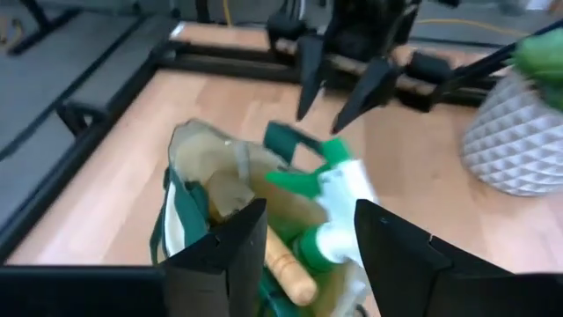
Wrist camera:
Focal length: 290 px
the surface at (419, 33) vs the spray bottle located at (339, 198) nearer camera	spray bottle located at (339, 198)
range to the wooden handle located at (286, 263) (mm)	174
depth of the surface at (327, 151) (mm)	156
